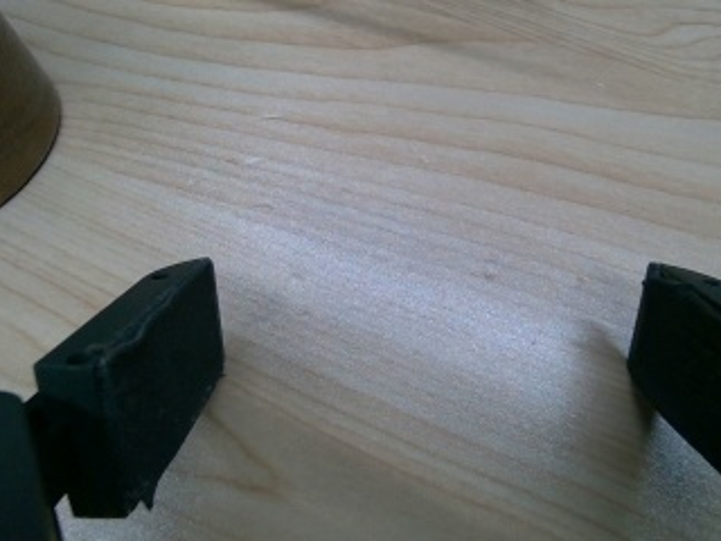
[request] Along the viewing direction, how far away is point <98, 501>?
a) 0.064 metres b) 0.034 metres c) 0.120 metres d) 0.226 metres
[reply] a)
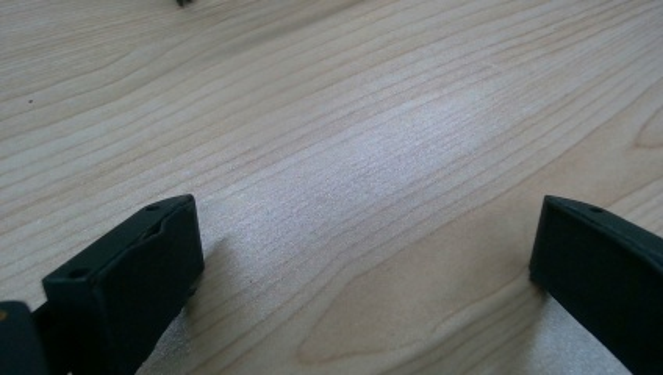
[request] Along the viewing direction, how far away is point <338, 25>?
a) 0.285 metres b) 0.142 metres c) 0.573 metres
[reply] b)
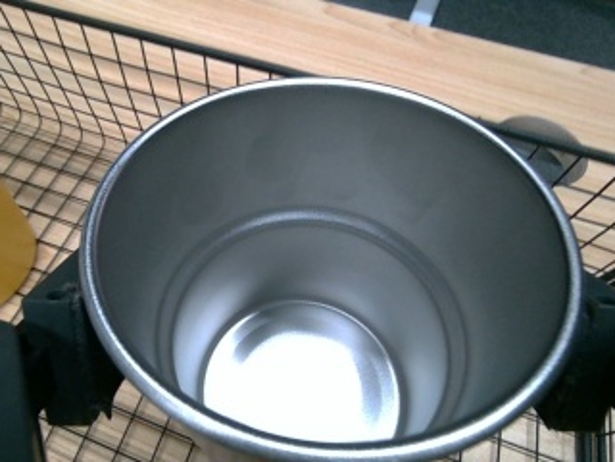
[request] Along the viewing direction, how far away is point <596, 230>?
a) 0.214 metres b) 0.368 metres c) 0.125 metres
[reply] a)
